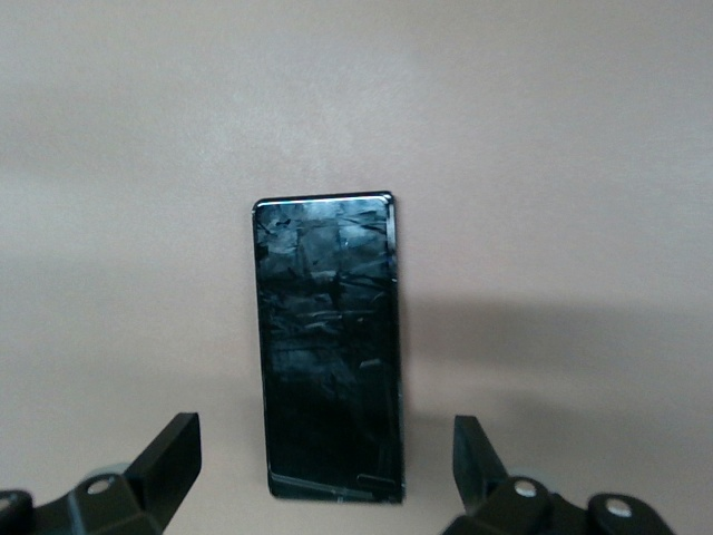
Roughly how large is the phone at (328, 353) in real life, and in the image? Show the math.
True size ≈ 15.8 cm
Edge pixels: (323, 195), (334, 500)
Apparent size = √((334 − 323)² + (500 − 195)²) = 305 px
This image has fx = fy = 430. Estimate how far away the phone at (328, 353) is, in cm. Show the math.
Depth = focal length × true size / apparent size = 430 × 15.8 / 305 = 22.3 cm
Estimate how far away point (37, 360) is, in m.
0.25
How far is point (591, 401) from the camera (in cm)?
21.5
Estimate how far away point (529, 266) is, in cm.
21.3
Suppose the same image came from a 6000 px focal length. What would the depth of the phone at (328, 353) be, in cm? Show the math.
Depth = focal length × true size / apparent size = 6000 × 15.8 / 305 = 310.8 cm
